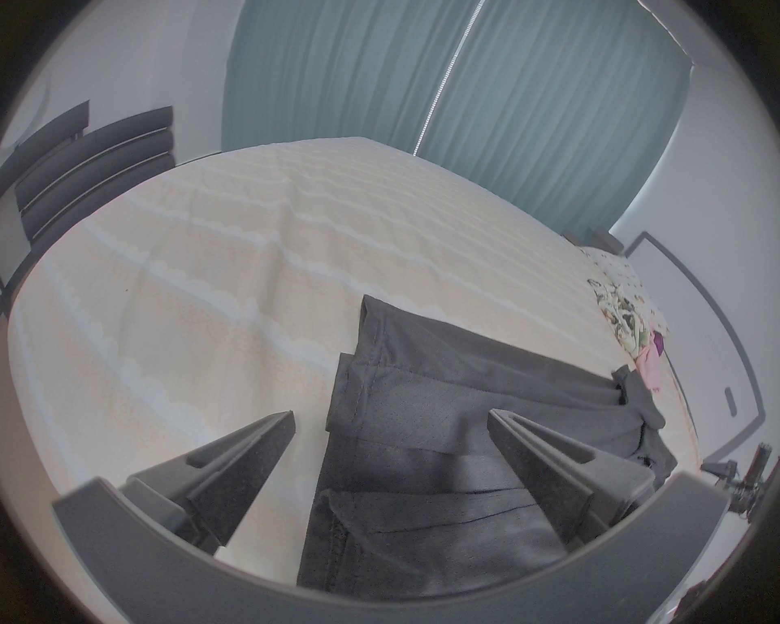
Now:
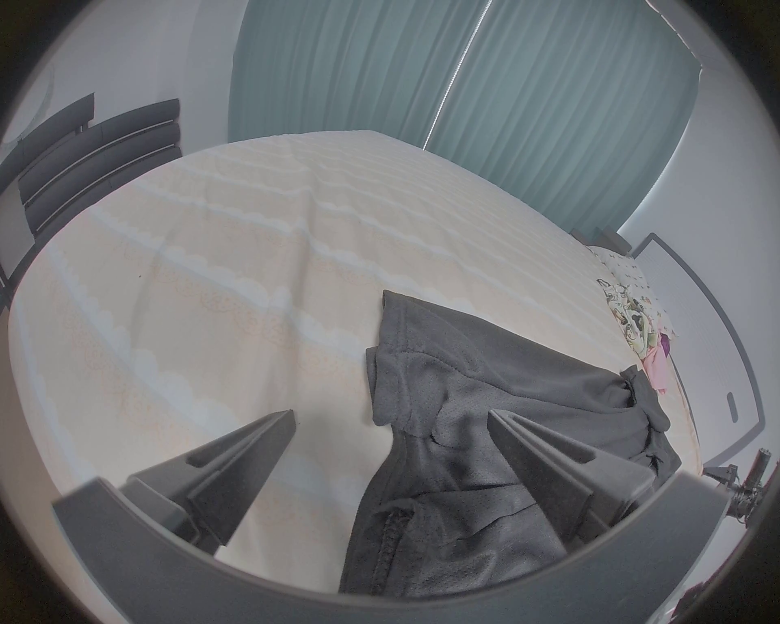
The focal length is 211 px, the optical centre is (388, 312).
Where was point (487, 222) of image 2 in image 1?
[471, 226]
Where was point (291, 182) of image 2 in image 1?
[271, 194]
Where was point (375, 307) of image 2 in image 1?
[342, 316]
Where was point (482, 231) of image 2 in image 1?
[464, 235]
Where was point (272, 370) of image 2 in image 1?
[239, 377]
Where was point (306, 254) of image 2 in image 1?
[278, 266]
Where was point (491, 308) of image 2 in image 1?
[466, 313]
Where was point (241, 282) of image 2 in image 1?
[216, 295]
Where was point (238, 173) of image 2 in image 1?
[222, 186]
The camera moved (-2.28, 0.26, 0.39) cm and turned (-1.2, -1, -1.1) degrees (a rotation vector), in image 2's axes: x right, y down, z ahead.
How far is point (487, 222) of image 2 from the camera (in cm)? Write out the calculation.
In image 1: (471, 226)
Lens distortion: too large to triangulate
Depth ≈ 39.1 cm
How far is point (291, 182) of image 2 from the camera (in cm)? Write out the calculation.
In image 1: (271, 194)
Lens distortion: too large to triangulate
Depth ≈ 24.4 cm
